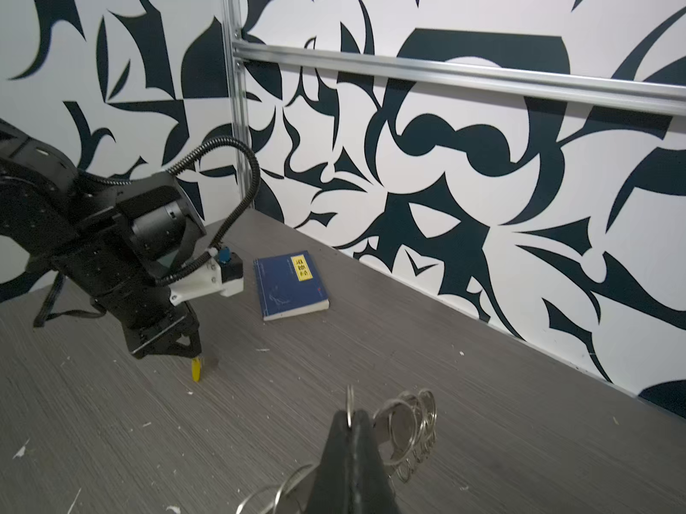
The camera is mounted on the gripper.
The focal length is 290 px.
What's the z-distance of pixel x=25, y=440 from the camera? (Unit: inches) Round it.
The camera is 14 in from pixel x=25, y=440.
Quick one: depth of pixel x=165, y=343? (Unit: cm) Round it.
Approximately 33 cm.
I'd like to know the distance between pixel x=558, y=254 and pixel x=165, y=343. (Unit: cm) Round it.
I'd say 62 cm.
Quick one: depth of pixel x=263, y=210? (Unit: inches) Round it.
I'd estimate 37 in.
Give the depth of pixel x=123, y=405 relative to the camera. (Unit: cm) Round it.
Depth: 40 cm.
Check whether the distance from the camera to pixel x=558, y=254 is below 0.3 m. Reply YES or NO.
NO.
